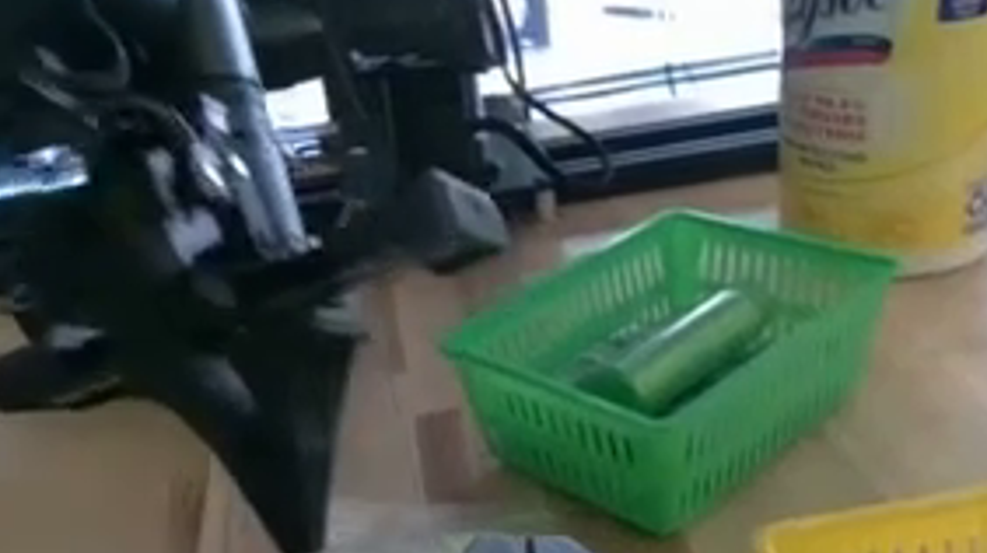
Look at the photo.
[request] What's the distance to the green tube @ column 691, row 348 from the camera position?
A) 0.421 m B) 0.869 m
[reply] A) 0.421 m
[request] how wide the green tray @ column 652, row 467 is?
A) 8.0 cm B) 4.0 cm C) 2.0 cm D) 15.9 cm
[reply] D) 15.9 cm
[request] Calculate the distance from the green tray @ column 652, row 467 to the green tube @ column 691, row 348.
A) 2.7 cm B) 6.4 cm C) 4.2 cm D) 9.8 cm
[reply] B) 6.4 cm
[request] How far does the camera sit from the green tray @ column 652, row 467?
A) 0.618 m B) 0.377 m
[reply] B) 0.377 m
